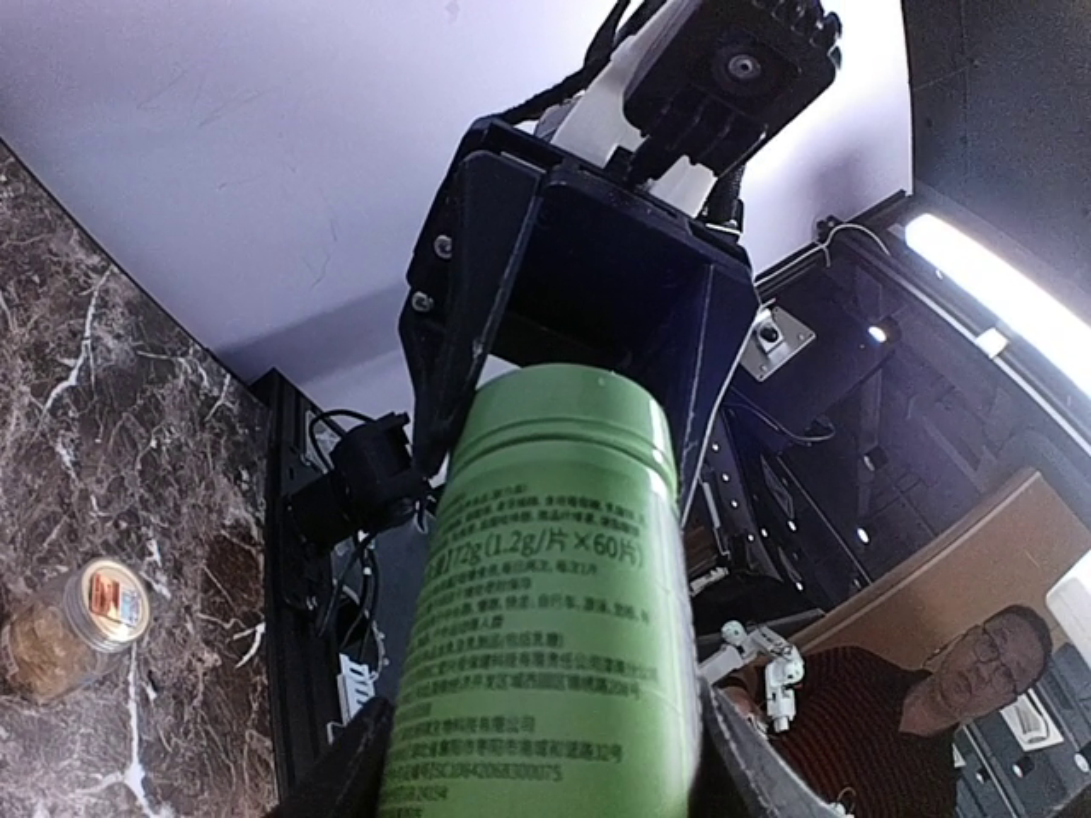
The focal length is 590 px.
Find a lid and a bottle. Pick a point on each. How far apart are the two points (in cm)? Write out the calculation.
Lid: pixel (554, 401), depth: about 10.7 cm
Bottle: pixel (548, 702), depth: about 6.7 cm
Offset in the image plane: about 3.8 cm
Depth offset = 10.7 - 6.7 = 4.0 cm
Straight-line distance = sqrt(offset in the image plane^2 + depth offset^2) = sqrt(3.8^2 + 4.0^2) = 5.5 cm
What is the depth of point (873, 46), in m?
0.56
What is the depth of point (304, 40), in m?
0.43
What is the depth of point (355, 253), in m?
0.59
